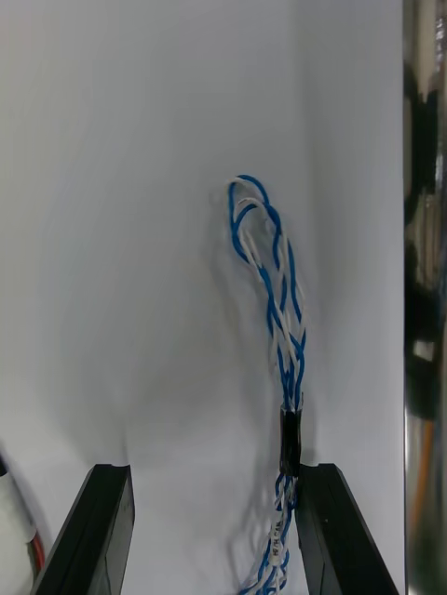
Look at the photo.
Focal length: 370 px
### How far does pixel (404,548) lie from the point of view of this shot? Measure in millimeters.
Maybe 119 millimeters.

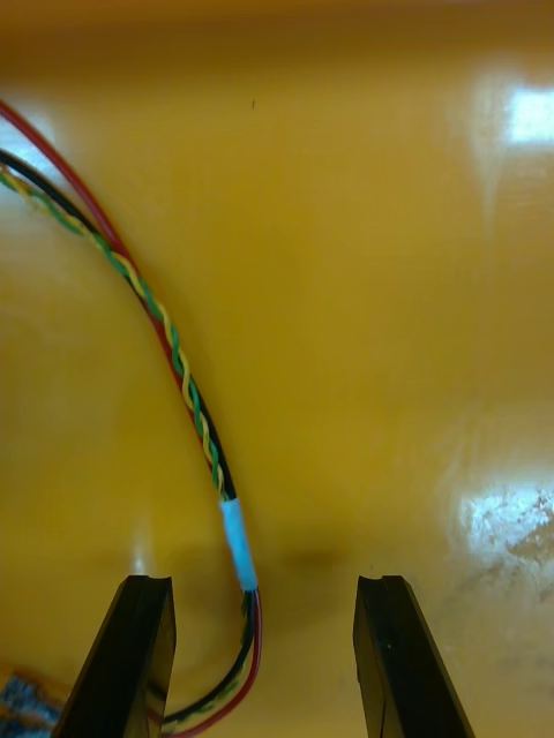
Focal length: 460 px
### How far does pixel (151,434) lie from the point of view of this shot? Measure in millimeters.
Maybe 102 millimeters.

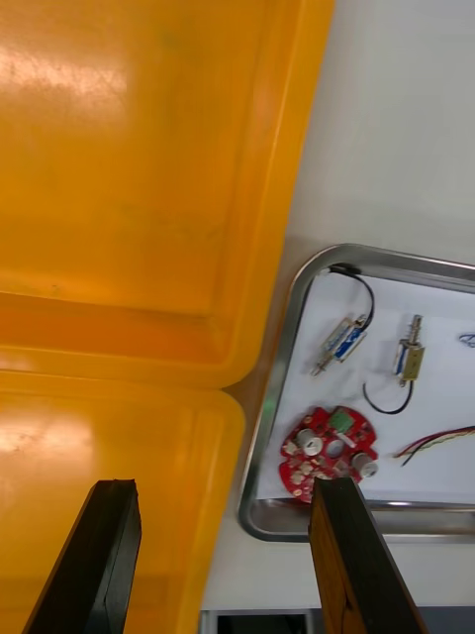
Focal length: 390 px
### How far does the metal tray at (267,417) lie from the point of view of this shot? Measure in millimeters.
Maybe 285 millimeters.

